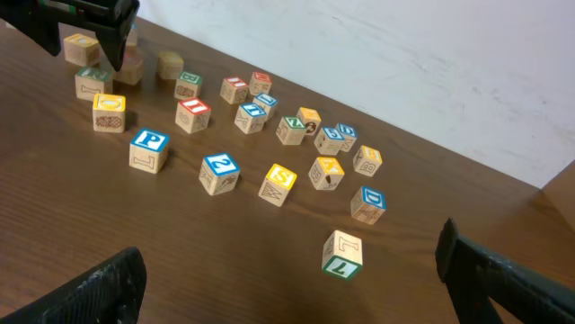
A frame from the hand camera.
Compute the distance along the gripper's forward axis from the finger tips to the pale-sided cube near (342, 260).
approximately 0.136 m
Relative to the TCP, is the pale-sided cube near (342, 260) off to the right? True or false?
true
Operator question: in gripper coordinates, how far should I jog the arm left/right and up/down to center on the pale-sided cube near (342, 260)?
right: 0.053 m, down: 0.125 m
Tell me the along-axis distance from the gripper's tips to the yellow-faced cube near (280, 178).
approximately 0.210 m
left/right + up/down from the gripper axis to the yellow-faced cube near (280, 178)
left: 0.006 m, down: 0.079 m
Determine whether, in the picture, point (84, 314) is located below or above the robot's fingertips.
below
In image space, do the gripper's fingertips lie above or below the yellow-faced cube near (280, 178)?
below
